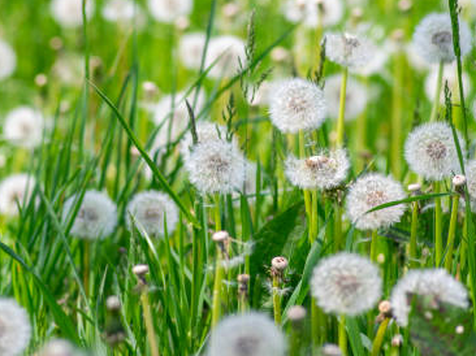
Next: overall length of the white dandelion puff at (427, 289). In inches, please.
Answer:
1.7 in
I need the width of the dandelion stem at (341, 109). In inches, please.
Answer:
0.2 in
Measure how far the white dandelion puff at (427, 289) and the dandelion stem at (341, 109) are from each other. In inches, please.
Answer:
7.1 in
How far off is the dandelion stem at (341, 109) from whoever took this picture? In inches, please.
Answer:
36.1 in
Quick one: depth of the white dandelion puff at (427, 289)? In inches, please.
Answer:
30.6 in
